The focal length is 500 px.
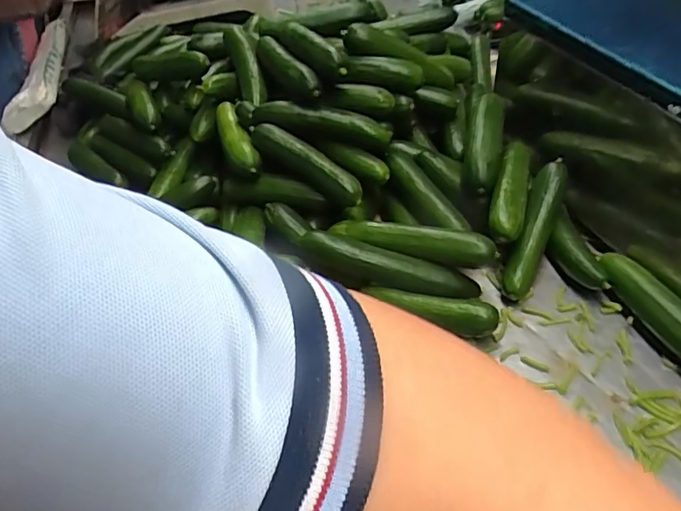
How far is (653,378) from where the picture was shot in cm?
37.7

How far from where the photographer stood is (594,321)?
0.416 metres

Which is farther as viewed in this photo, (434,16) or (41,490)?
(434,16)

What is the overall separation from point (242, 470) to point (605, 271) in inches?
15.98

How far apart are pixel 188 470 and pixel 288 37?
0.512 metres

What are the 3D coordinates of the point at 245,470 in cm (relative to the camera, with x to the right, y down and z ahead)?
(-2.0, 4.5, 10.3)

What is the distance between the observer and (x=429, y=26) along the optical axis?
574mm

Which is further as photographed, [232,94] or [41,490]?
[232,94]

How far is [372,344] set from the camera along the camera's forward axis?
12.5cm

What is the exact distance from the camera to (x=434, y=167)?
0.489 metres

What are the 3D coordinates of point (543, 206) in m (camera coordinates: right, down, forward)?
(0.185, -0.045, 0.452)

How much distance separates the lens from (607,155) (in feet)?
1.520

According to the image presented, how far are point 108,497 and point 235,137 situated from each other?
0.435 m

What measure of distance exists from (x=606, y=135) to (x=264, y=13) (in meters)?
0.572

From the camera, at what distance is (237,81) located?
0.562 metres

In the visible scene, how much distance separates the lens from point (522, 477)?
112 mm

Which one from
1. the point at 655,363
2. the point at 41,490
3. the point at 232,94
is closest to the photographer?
the point at 41,490

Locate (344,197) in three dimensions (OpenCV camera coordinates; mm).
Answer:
(4, -54, 466)

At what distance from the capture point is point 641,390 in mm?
369

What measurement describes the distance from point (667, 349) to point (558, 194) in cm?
15.7

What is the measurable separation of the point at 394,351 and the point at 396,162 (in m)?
0.384

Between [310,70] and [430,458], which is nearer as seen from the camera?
[430,458]

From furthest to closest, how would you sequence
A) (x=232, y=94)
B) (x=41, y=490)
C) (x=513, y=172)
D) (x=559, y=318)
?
(x=232, y=94) → (x=513, y=172) → (x=559, y=318) → (x=41, y=490)
